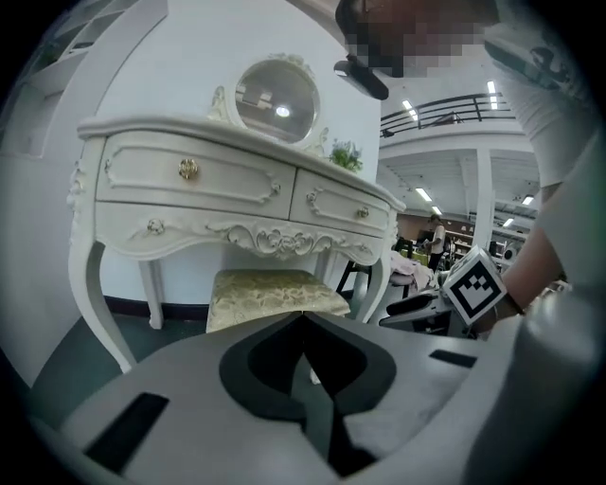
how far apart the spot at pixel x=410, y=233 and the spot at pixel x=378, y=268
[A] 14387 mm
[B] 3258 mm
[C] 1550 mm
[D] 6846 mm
D
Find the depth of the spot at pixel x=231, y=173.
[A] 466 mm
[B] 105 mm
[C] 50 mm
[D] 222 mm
D
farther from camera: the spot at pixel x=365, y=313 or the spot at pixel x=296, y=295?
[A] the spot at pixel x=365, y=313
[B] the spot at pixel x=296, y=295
A
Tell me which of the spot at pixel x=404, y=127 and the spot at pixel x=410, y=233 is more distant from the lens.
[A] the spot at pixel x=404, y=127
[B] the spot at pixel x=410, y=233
B
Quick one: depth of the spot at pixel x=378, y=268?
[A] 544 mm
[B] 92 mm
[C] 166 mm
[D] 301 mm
A
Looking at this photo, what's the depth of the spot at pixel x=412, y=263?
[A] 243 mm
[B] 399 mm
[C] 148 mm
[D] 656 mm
D
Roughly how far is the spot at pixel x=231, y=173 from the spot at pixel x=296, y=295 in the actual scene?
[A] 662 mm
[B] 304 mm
B
